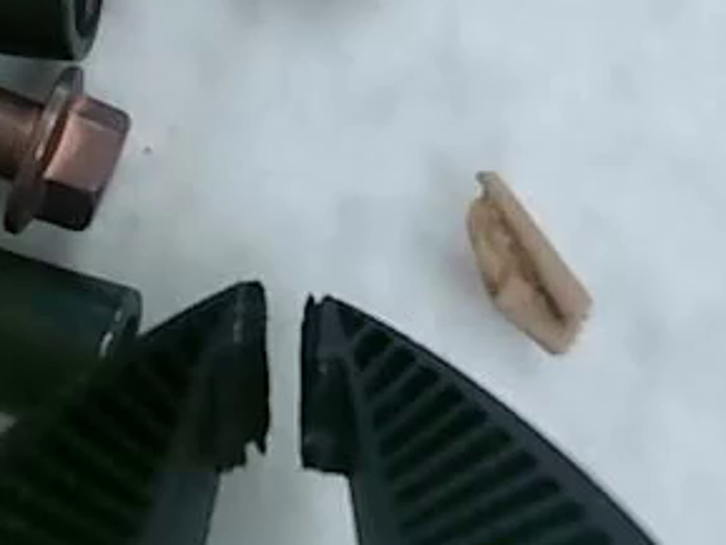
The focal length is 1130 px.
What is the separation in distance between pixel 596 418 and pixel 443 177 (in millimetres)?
34

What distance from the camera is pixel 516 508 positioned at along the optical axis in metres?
0.096

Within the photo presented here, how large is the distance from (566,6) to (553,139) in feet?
0.056

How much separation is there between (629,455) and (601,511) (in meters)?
0.047

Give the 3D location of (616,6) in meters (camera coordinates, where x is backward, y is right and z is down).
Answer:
(-0.141, 0.032, -0.034)

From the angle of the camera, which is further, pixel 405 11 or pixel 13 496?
pixel 405 11

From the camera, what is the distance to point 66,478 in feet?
0.321

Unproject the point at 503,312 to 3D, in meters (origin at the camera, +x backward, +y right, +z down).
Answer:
(-0.138, 0.017, 0.005)

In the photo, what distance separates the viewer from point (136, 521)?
0.093m

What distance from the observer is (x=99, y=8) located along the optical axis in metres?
0.140

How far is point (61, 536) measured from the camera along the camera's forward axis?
9.1cm

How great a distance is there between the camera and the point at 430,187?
14.1cm

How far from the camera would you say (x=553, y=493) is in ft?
0.320

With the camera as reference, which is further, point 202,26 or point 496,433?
point 202,26

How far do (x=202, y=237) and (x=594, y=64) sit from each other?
0.176ft

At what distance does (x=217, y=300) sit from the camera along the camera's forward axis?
122mm

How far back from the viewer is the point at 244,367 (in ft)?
0.386

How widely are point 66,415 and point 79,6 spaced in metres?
0.054

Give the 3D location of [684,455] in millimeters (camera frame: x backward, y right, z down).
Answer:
(-140, 38, 22)

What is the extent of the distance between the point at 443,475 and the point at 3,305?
55mm

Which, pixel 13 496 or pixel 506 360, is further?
pixel 506 360
